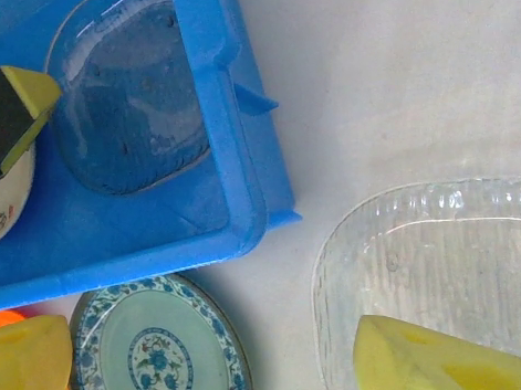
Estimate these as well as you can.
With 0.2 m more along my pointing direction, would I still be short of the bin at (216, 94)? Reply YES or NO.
NO
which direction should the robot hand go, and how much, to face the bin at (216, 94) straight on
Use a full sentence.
The planar move that aligns the end effector with the bin at (216, 94) is 0.001 m right and 0.026 m up.
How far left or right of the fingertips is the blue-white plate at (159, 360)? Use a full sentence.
The lateral move that lines the hand up with the blue-white plate at (159, 360) is 0.035 m left.
